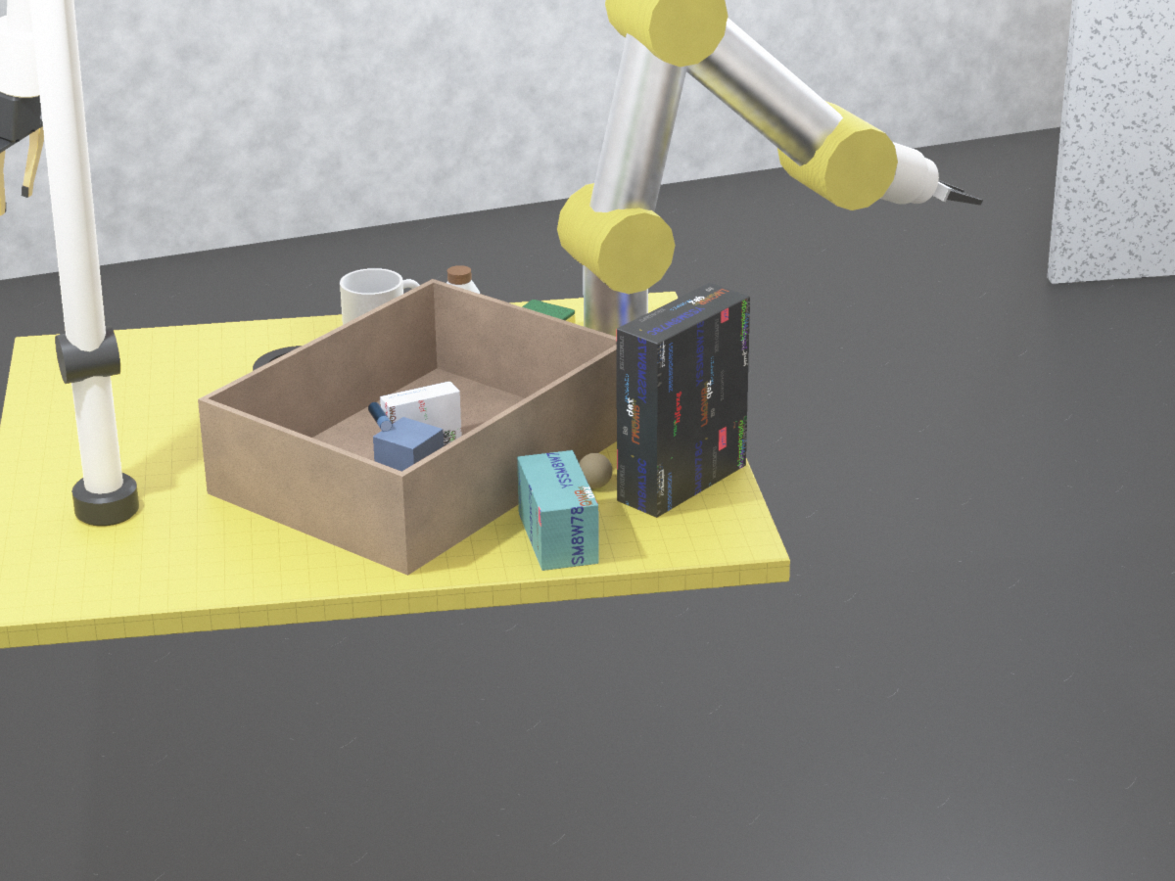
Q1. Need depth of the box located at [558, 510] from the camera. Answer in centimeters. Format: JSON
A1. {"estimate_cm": 245}

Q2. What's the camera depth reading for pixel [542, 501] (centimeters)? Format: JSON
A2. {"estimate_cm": 246}

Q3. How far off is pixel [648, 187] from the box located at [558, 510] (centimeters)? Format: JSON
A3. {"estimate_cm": 51}

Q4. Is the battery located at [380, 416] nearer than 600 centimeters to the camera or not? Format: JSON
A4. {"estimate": true}

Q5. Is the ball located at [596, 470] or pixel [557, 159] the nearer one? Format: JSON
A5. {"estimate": "ball located at [596, 470]"}

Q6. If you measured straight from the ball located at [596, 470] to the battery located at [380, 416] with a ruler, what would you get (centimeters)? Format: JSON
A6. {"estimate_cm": 25}

